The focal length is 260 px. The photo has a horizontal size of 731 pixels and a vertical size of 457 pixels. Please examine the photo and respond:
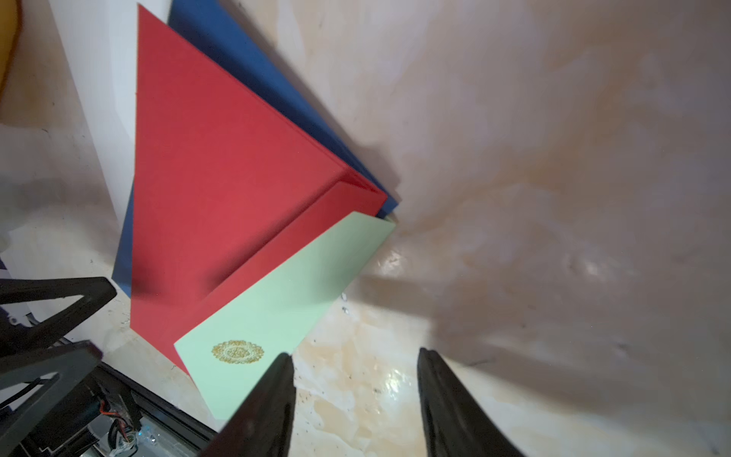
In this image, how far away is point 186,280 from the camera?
14.6 centimetres

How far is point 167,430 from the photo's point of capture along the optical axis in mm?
310

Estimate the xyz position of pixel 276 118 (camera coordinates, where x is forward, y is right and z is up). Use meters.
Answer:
(0.090, -0.028, 0.033)

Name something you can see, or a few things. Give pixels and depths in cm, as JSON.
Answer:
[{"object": "pale green envelope", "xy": [284, 292], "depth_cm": 11.7}]

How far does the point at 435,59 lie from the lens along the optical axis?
0.073 meters

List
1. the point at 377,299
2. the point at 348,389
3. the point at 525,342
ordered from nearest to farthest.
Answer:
the point at 525,342 < the point at 377,299 < the point at 348,389

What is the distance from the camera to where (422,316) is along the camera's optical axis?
101 millimetres

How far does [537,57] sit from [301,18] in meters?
0.072

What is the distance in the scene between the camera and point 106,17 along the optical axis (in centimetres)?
12.9

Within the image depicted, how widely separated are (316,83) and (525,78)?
0.209 ft

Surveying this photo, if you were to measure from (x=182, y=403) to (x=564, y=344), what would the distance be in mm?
332

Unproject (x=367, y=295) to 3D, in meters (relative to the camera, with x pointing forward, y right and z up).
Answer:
(0.110, 0.005, -0.030)

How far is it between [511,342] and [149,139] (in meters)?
0.168

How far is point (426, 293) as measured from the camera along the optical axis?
0.320 ft

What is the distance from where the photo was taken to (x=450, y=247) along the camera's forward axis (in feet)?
0.287

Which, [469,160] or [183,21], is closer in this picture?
[469,160]

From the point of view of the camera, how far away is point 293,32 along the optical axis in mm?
88

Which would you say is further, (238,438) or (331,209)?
(331,209)
